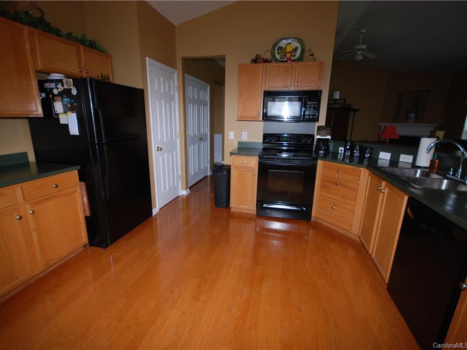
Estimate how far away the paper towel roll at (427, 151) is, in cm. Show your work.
Endpoints: (429, 137), (422, 167)
Real size: about 30.9 cm
Size in pixels = sqrt((429 - 422)^2 + (167 - 137)^2) = 31 px
Focal length: about 220 px
Distance from the camera = focal length * real size / size in pixels = 220 * 30.9 / 31 = 219.3 cm
